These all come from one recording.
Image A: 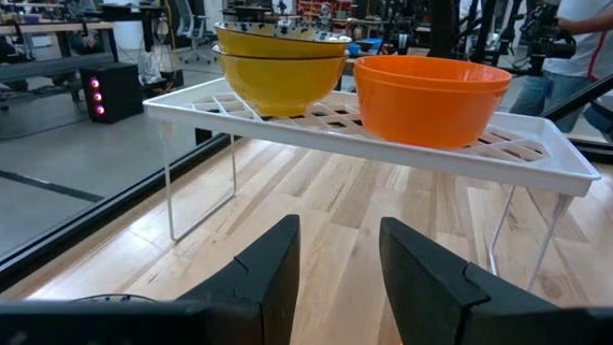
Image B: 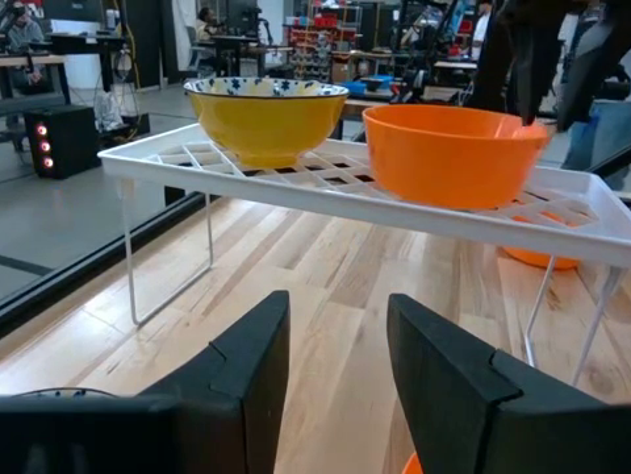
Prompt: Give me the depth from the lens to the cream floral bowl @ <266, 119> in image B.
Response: 0.9 ft

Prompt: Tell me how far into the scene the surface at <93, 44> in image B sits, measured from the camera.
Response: 10.9 ft

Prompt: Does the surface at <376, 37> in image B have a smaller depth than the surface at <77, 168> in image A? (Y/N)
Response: N

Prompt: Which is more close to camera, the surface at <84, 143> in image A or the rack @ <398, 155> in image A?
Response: the rack @ <398, 155> in image A

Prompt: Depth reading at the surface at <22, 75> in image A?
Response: 9.6 ft

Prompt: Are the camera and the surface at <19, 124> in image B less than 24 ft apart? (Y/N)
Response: Y

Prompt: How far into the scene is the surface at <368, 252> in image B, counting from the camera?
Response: 1.7 ft

